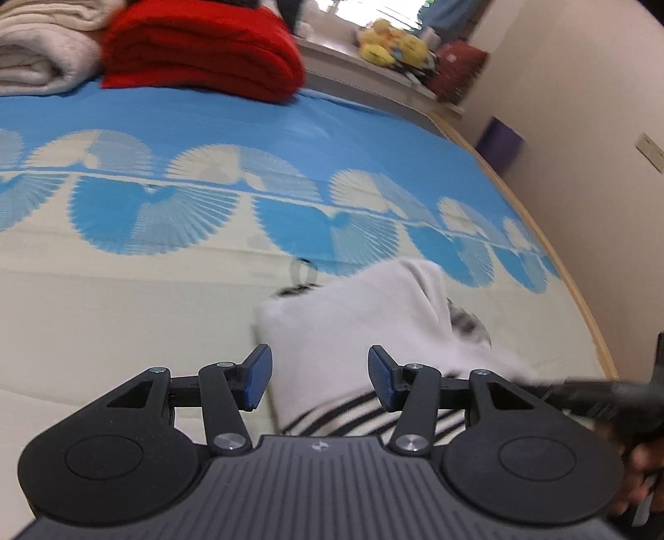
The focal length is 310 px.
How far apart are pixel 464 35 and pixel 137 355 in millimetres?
2158

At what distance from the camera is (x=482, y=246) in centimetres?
69.4

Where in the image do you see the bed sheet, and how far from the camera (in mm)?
[125, 298], 294 mm

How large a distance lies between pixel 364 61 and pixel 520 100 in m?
0.856

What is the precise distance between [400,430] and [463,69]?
65.66 inches

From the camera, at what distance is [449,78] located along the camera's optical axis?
122.9 centimetres

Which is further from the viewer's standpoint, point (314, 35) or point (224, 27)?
point (314, 35)

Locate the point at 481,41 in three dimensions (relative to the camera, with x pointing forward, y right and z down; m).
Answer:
(1.146, 0.848, -1.273)

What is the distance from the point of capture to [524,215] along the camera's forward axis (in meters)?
0.932

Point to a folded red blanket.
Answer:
(200,49)

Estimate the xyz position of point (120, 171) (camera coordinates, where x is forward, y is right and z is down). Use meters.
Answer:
(0.402, -0.331, -0.172)

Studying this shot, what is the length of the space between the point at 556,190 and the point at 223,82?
141.4 centimetres

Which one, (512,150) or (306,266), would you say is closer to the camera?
(306,266)

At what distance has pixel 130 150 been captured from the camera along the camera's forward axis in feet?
1.444

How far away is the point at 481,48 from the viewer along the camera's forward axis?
3.779 feet

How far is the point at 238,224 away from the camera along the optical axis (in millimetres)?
437

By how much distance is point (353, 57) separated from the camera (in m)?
1.107

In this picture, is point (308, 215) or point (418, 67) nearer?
point (308, 215)

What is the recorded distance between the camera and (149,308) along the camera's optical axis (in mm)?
301
